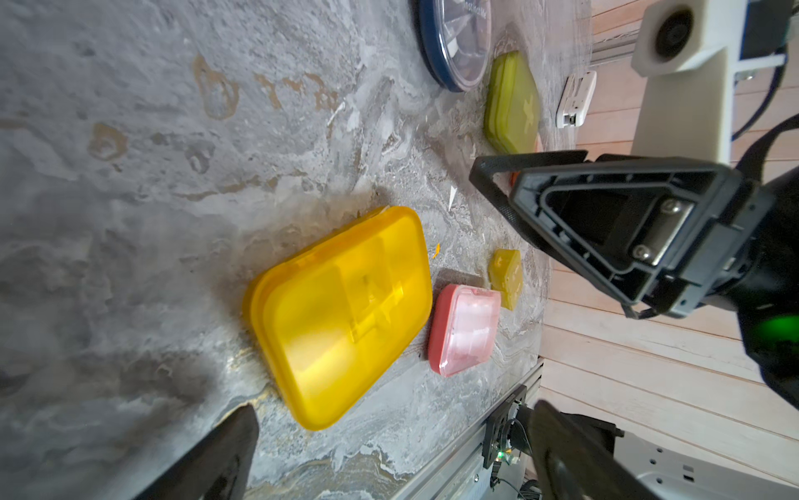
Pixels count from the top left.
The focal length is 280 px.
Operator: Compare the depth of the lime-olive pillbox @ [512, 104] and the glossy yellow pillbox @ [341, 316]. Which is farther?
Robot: The lime-olive pillbox
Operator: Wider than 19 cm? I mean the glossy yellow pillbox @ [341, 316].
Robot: No
